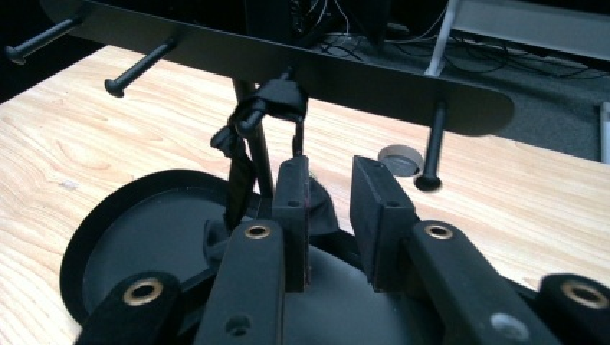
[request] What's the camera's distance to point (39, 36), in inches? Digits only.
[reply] 6.3
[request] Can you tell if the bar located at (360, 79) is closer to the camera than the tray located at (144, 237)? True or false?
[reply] true
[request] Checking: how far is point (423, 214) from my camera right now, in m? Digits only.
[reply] 0.299
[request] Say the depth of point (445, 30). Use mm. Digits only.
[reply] 1354
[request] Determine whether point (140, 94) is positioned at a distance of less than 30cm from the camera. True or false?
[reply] false
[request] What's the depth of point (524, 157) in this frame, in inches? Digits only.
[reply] 13.5
